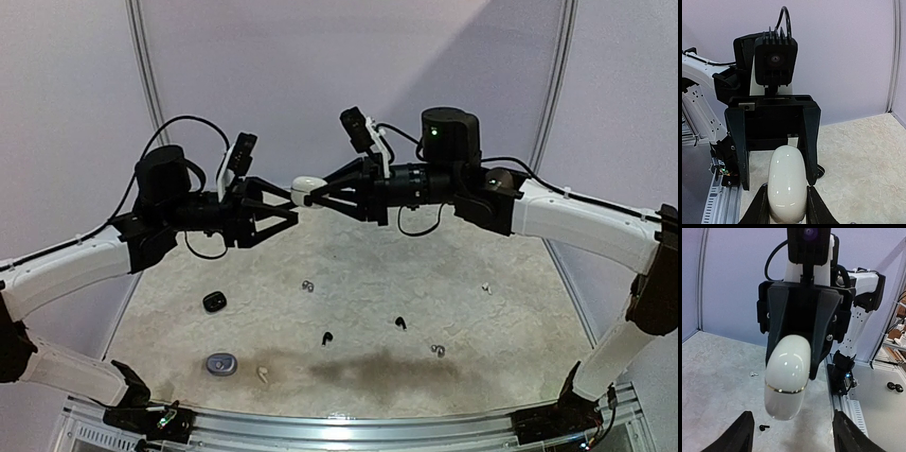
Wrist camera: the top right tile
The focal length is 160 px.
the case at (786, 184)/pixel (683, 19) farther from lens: pixel (683, 19)
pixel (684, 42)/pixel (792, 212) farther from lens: pixel (684, 42)
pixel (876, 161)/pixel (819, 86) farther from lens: pixel (819, 86)
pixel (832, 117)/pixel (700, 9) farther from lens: pixel (832, 117)
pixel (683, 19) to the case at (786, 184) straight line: 0.680 m
